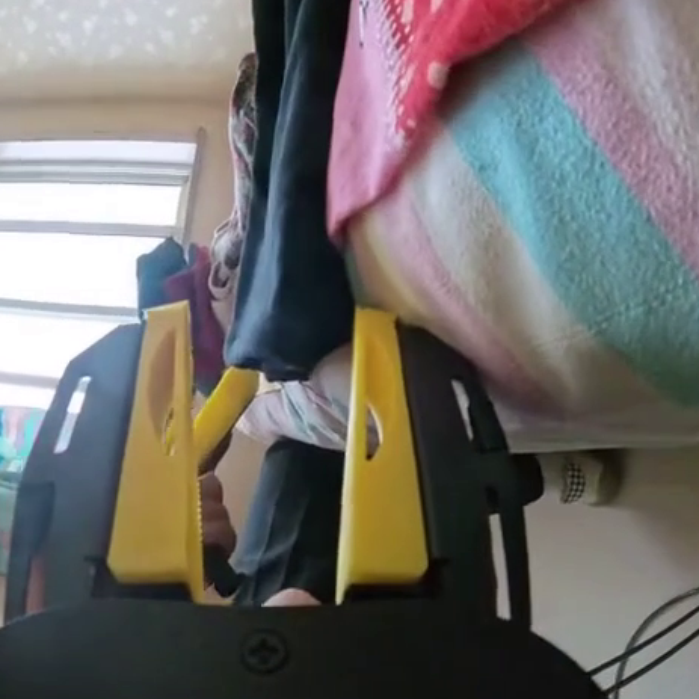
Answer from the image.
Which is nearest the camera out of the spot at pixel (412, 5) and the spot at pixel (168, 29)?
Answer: spot at pixel (412, 5)
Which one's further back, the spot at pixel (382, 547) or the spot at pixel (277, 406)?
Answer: spot at pixel (277, 406)
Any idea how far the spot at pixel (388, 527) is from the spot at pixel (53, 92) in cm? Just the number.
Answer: 263.6
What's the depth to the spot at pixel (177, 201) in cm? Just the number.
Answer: 203.3
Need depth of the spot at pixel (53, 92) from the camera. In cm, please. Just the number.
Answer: 163.7
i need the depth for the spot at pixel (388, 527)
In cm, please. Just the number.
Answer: 6.9
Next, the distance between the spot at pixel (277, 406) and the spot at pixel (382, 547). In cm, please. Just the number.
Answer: 43.0
